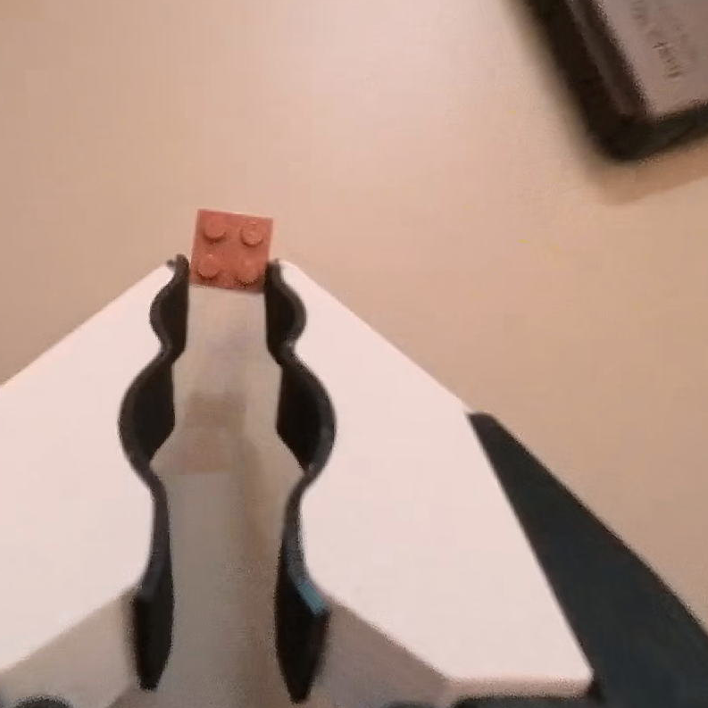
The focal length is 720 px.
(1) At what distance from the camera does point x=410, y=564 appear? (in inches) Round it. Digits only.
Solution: 3
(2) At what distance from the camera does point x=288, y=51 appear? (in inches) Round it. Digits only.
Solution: 8
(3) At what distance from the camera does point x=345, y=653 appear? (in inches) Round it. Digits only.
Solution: 3
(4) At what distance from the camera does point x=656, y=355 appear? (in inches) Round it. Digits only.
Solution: 8
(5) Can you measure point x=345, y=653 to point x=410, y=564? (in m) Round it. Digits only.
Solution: 0.01
